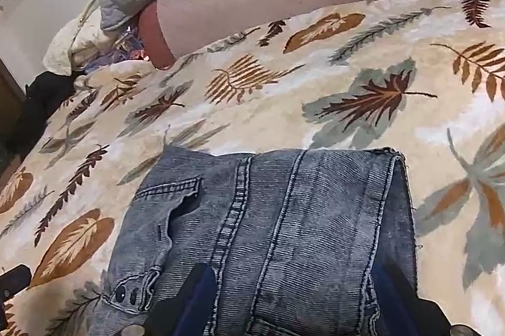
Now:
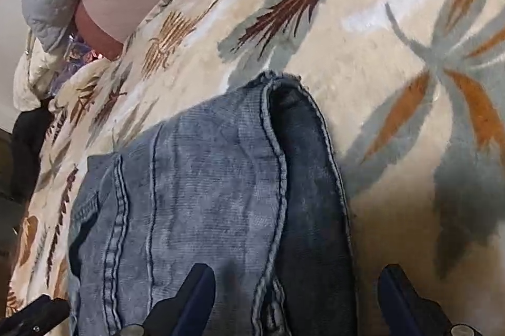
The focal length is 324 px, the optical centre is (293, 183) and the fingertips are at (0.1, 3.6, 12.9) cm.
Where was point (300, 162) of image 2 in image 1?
[388, 208]
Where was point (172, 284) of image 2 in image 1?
[291, 262]
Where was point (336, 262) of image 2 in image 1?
[407, 271]
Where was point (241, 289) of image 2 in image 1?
[350, 273]
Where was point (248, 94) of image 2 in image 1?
[377, 157]
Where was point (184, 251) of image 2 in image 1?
[312, 240]
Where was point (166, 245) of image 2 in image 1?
[296, 234]
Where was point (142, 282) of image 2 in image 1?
[258, 256]
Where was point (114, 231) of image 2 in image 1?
[230, 213]
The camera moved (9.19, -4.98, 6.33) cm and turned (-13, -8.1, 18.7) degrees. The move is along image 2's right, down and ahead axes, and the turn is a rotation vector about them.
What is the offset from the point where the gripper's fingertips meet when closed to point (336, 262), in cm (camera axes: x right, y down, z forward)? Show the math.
Same point in image 1: (407, 271)
Lens distortion: too large to triangulate
Depth ~ 12.5 cm
Right of the camera = (x - centre x) * depth / focal length = (336 - 293) * 12.5 / 324 = 1.7 cm
Down from the camera = (y - centre y) * depth / focal length = (262 - 183) * 12.5 / 324 = 3.0 cm
Offset = (right, down, depth) - fingertips = (1.7, 3.0, 12.5) - (0.1, 3.6, 12.9) = (1.6, -0.6, -0.4) cm
Between the fingers? yes
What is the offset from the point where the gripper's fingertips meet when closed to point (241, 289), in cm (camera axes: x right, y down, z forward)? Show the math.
Same point in image 1: (350, 273)
Lens distortion: small
Corrected for the turn = (350, 273) rotated by (13, 8.1, -18.7) degrees = (410, 170)
Disparity in x = 410 - 241 = 169 px
Pixels from centre = 410 - 293 = 117 px
Depth = (focal length * move right - pixels from centre * move ahead) / disparity = (324 * 9.19 - 117 * 6.33) / 169 = (2977.56 - 740.61) / 169 = 2236.95 / 169 = 13.2 cm
Right of the camera ~ -2.2 cm
Down from the camera ~ 4.6 cm
Offset = (right, down, depth) - fingertips = (-2.2, 4.6, 13.2) - (0.1, 3.6, 12.9) = (-2.3, 1.0, 0.3) cm
Between the fingers? maybe
